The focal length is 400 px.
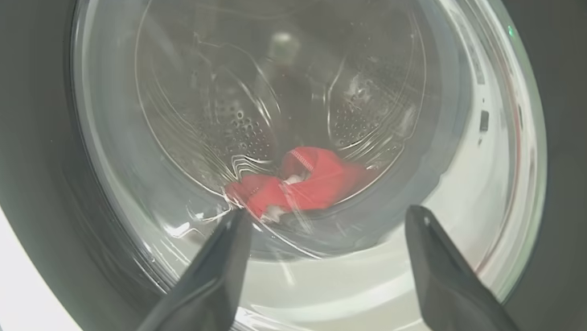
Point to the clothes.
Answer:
(295, 185)

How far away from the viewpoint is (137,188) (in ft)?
1.243

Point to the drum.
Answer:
(367, 108)

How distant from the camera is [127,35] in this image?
1.076 ft

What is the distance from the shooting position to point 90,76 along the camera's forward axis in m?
0.332

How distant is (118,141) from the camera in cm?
36.4

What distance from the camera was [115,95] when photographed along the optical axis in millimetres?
348

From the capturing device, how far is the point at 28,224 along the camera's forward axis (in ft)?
1.111
